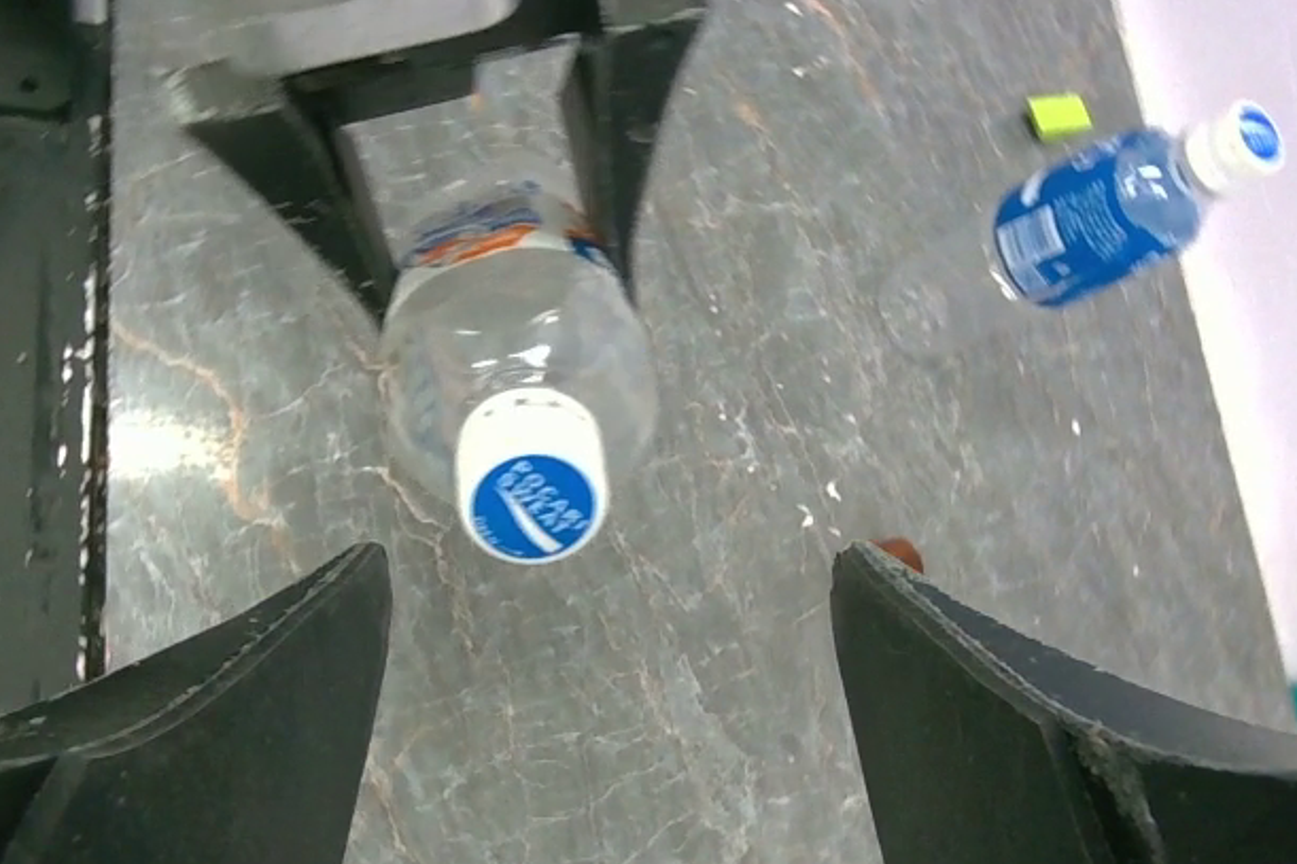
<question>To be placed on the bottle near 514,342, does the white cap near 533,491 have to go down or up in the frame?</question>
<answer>up</answer>
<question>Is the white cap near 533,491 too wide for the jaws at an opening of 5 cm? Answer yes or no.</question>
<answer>no</answer>
